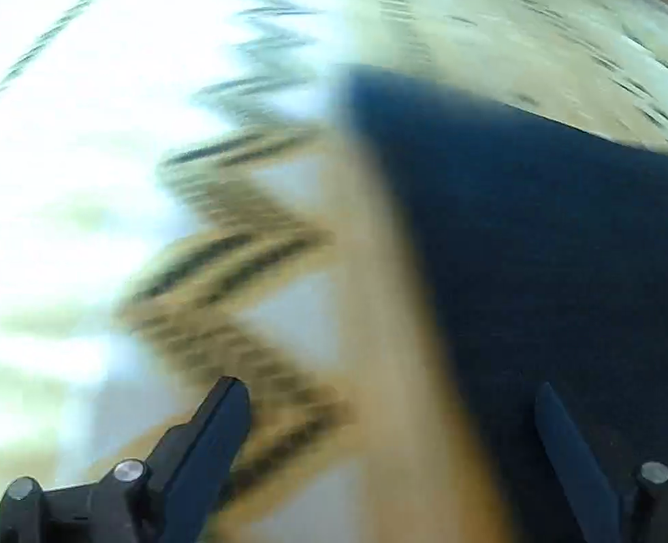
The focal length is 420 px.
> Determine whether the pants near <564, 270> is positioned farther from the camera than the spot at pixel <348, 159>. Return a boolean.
false
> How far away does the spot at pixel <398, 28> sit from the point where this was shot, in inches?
14.4 inches
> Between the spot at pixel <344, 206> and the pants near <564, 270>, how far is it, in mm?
104 millimeters
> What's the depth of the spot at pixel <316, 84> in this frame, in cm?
26.3 centimeters
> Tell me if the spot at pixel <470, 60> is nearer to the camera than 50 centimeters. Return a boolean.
true
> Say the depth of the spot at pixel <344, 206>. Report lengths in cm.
18.7 centimeters
